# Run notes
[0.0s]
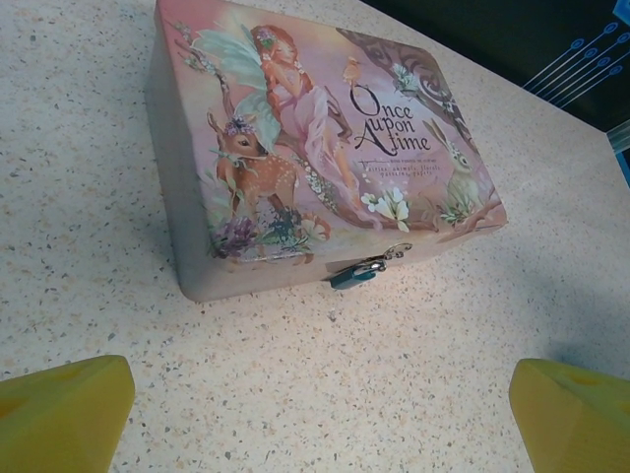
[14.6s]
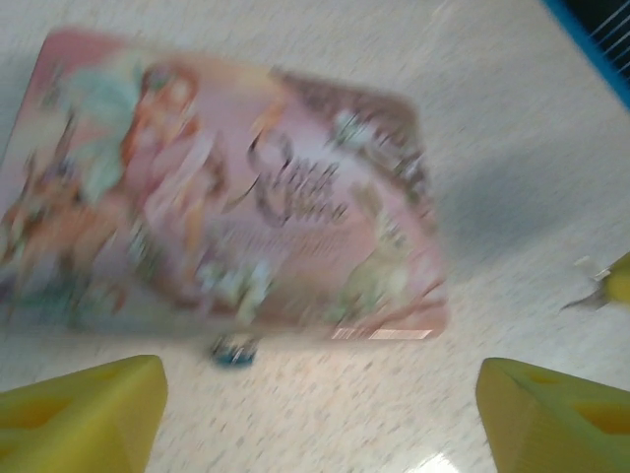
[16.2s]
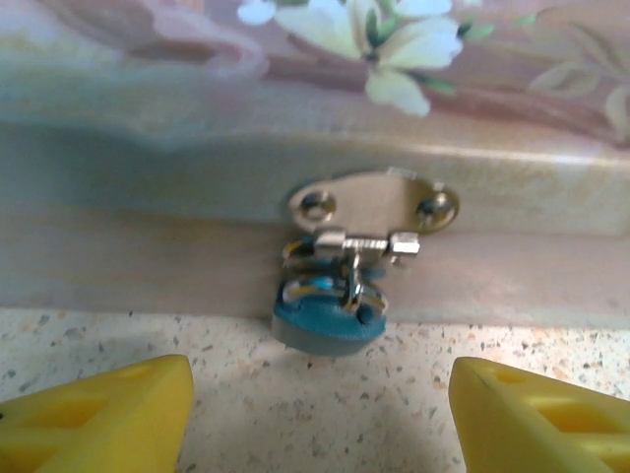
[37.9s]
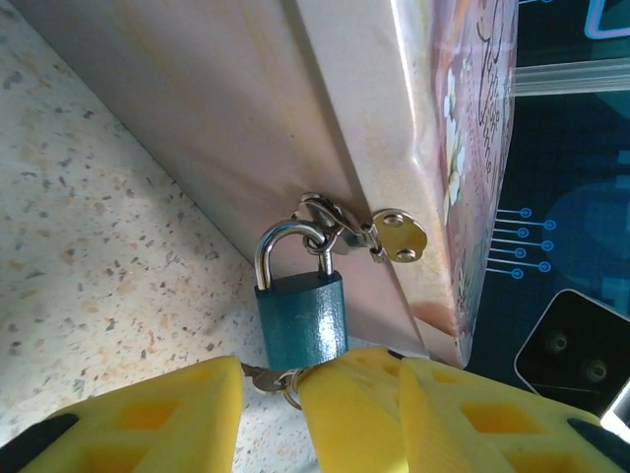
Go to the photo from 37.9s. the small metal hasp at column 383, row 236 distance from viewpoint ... 3.8 in
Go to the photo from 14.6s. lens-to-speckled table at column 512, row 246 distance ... 14.9 in
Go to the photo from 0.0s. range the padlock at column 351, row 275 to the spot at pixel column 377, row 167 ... 3.0 in
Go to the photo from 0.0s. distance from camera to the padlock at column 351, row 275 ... 10.7 in
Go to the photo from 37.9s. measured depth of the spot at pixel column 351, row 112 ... 2.8 in
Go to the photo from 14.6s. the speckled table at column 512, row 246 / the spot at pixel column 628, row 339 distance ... 5.8 in
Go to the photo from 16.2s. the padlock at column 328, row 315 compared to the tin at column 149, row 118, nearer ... the tin
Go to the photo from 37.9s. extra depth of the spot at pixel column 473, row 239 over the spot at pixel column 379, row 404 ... 1.8 in
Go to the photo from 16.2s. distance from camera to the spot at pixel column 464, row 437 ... 3.4 in
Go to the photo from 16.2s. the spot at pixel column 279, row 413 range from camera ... 4.2 in
